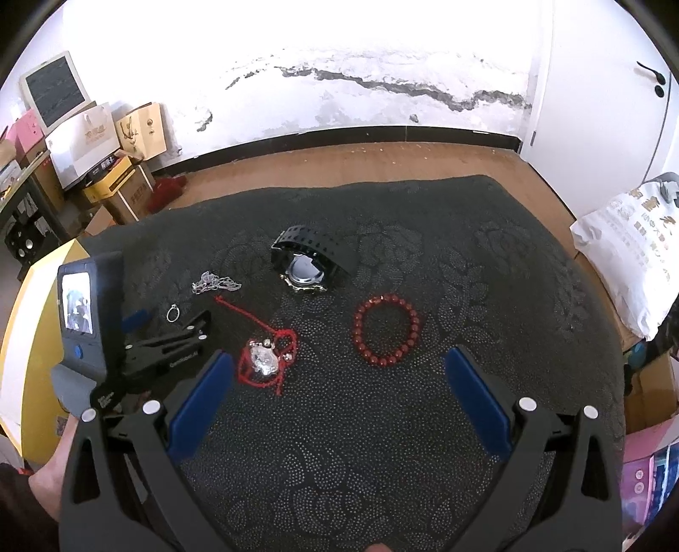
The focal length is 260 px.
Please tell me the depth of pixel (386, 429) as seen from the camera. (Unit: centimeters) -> around 17.8 centimeters
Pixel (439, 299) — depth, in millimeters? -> around 243 millimeters
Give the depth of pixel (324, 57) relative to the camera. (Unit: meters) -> around 0.967 meters
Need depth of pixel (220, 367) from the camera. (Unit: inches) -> around 3.8 inches
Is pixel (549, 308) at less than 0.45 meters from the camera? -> yes
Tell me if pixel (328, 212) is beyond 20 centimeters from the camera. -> yes
